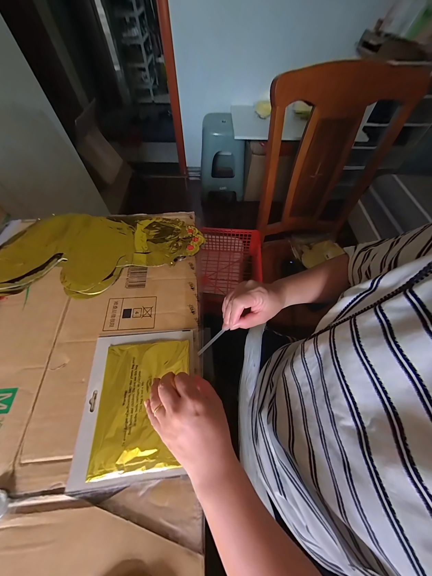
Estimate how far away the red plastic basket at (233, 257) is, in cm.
83.4
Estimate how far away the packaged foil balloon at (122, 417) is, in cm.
29.6
